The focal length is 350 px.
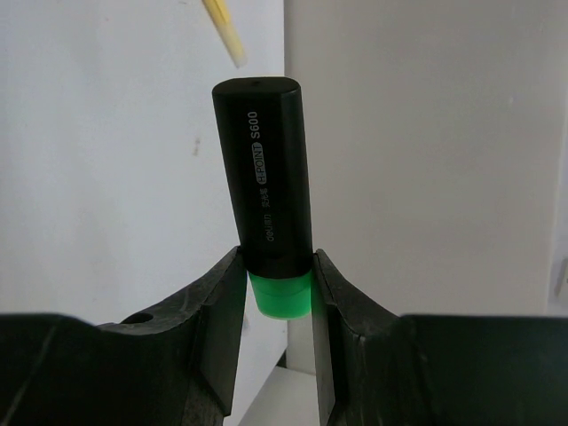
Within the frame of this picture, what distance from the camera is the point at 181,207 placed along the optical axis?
1.512 ft

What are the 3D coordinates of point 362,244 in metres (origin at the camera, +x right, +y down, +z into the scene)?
(0.154, 0.074, 0.760)

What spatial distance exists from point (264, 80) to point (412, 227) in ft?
2.168

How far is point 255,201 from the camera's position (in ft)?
0.370

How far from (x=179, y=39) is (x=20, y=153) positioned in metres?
0.236

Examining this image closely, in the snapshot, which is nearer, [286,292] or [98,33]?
[286,292]

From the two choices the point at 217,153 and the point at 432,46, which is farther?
the point at 432,46

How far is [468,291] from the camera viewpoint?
695mm

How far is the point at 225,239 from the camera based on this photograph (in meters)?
0.572

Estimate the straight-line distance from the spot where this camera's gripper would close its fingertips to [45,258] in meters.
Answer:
0.258

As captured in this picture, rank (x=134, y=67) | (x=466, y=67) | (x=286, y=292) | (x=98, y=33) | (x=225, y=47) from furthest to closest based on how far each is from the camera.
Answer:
(x=466, y=67) > (x=225, y=47) > (x=134, y=67) > (x=98, y=33) > (x=286, y=292)

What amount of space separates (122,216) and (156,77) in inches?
6.41

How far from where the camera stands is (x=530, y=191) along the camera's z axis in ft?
1.994

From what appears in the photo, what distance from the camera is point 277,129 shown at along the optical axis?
0.320 feet

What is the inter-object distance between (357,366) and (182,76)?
466 mm

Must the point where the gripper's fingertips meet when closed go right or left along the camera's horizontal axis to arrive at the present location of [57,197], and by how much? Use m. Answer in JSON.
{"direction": "left", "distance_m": 0.201}

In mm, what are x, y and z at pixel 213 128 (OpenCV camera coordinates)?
(-114, -120, 508)

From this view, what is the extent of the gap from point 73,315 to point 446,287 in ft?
2.140

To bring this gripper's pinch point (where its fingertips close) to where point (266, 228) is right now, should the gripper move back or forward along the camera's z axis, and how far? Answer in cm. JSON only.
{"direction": "back", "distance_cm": 3.0}

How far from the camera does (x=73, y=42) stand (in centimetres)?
30.3

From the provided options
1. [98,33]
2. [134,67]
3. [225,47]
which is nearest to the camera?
[98,33]

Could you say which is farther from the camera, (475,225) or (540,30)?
(475,225)

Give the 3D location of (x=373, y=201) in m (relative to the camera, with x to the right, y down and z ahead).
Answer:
(0.169, -0.018, 0.724)

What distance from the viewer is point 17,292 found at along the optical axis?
0.281 meters

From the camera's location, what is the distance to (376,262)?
2.483 feet

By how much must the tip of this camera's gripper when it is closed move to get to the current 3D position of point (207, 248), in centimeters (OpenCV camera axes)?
(-12.1, 3.7, 37.5)

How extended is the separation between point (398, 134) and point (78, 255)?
1.854 ft
